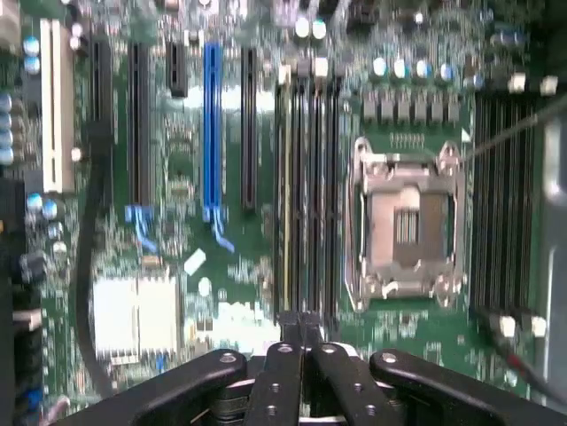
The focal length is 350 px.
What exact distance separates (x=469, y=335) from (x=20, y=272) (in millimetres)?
267

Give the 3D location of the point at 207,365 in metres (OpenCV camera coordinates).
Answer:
(-0.021, 0.041, 0.097)

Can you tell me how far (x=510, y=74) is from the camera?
216 mm

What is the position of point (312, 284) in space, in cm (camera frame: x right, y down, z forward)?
(1.8, 4.0, 20.7)

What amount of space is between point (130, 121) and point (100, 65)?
0.03 meters

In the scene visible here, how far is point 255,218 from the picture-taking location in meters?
0.20

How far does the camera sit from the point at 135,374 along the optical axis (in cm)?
20.2

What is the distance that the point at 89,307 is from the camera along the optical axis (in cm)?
19.5

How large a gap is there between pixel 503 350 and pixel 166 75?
9.89 inches

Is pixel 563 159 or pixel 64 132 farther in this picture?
pixel 563 159

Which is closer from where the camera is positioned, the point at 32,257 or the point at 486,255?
the point at 32,257

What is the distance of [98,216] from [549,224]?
274 mm

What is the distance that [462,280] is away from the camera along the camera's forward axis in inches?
8.41

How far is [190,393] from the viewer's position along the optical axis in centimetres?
8.6

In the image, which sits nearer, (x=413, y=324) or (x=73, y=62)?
(x=73, y=62)

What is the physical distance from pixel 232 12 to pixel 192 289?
161mm

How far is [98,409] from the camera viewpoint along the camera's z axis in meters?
0.08

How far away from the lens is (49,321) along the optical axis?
7.74 inches

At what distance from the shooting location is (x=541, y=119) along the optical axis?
0.721ft

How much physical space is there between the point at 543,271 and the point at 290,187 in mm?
171

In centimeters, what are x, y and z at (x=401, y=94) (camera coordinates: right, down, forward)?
(7.2, -7.4, 21.0)
